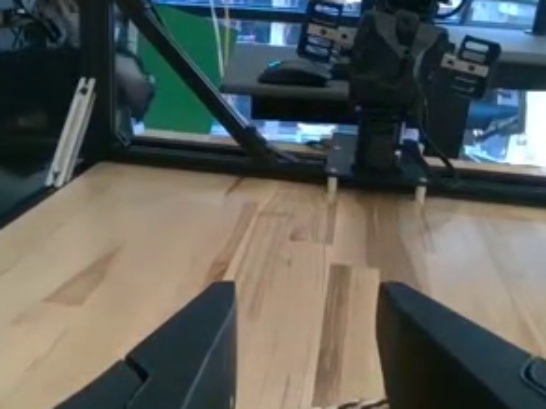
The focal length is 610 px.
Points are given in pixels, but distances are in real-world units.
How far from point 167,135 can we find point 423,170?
0.356 m

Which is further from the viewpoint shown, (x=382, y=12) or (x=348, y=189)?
(x=348, y=189)

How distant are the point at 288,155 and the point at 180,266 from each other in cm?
30.1

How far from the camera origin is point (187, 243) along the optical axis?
57.5 centimetres

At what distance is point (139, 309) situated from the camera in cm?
45.6

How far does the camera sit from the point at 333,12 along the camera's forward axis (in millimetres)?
596

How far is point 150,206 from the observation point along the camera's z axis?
656 mm

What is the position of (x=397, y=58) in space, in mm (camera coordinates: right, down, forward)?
(112, -132, 550)

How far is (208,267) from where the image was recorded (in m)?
0.532

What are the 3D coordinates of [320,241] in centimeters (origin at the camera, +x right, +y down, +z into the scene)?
(4.7, 3.7, 60.5)

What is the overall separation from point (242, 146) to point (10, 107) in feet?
1.092

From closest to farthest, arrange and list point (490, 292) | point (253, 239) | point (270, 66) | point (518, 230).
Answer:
point (490, 292) → point (253, 239) → point (518, 230) → point (270, 66)

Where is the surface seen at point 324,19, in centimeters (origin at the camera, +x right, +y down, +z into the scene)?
(5.0, -18.2, 59.7)

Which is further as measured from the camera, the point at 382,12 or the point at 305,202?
the point at 305,202

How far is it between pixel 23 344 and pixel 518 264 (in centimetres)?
44.4

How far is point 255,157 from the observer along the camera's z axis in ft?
2.587

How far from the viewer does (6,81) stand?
0.815 meters

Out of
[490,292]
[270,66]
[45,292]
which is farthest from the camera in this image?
[270,66]

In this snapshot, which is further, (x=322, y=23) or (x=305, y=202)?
(x=305, y=202)

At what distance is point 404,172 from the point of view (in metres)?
0.760

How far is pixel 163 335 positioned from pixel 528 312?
1.580 feet

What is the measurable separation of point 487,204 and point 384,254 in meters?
0.223

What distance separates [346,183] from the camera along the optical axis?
75.6 cm
